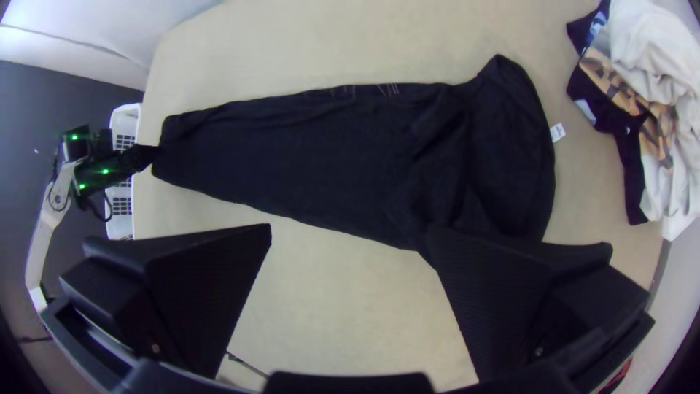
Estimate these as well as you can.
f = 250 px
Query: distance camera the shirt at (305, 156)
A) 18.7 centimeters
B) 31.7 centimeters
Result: B
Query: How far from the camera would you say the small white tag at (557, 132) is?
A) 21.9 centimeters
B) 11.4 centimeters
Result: A
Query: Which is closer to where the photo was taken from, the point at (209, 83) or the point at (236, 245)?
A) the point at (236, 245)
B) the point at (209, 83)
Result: A
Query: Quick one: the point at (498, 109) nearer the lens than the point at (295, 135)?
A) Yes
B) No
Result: A
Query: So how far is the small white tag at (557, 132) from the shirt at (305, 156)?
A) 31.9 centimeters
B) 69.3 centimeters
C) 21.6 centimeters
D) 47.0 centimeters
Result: A
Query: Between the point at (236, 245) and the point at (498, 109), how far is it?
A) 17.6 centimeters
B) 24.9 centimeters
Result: B
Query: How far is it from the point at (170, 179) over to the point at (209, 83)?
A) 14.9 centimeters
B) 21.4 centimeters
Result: B
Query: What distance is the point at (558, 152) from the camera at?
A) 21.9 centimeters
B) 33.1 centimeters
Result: A
